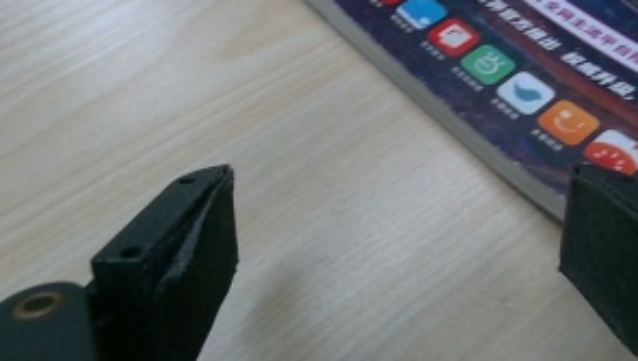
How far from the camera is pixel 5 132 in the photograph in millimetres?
156

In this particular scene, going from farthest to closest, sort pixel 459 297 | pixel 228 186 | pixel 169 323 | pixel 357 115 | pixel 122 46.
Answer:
pixel 122 46, pixel 357 115, pixel 459 297, pixel 228 186, pixel 169 323

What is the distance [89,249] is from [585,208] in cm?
12.3

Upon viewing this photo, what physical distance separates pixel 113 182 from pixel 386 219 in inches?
3.17

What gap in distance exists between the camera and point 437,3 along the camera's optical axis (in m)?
0.154

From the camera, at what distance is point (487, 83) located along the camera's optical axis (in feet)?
0.449

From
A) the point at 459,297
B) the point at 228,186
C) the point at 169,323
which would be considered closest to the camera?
the point at 169,323

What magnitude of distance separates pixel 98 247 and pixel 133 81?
0.058 metres

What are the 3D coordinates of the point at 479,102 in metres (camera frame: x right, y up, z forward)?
(0.047, 0.023, 0.134)

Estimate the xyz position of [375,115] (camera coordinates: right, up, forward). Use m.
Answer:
(0.018, 0.020, 0.144)

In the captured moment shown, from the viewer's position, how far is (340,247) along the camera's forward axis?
0.126 metres

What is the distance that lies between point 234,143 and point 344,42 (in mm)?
53

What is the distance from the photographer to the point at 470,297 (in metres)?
0.116

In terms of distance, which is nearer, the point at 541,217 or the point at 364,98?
the point at 541,217

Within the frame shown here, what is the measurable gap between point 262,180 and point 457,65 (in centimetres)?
6.9

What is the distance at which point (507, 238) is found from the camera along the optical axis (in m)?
0.121

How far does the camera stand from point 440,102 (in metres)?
0.137

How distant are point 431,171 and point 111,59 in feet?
0.382

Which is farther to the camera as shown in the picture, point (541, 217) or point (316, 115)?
point (316, 115)

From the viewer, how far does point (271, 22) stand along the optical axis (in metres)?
0.168

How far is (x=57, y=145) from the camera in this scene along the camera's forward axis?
15.1cm

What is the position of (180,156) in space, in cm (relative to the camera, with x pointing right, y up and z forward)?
(-4.1, 0.7, 14.5)

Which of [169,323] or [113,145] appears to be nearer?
[169,323]
